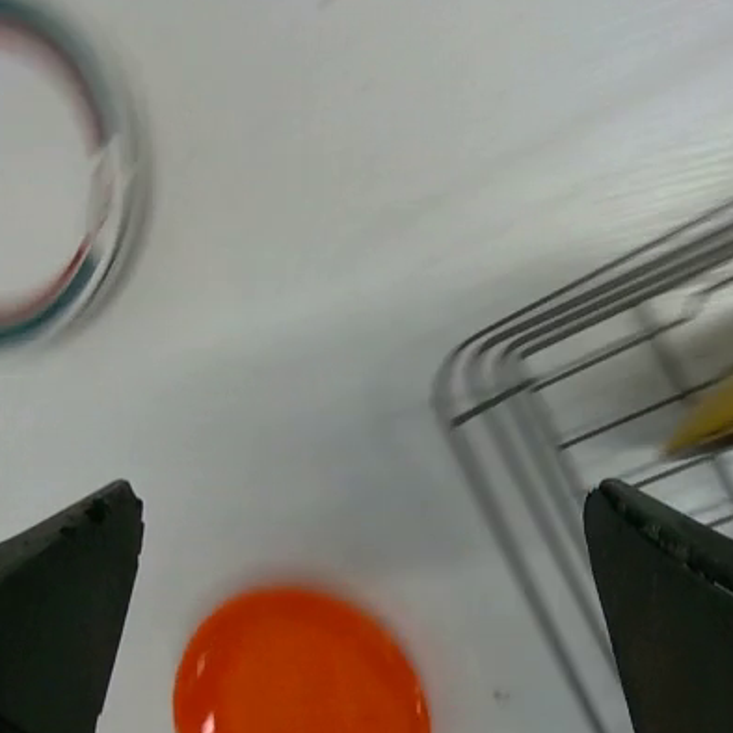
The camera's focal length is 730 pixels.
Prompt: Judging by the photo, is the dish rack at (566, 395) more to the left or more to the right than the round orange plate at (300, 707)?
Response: Right

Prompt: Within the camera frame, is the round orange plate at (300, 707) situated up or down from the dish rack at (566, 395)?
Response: Down

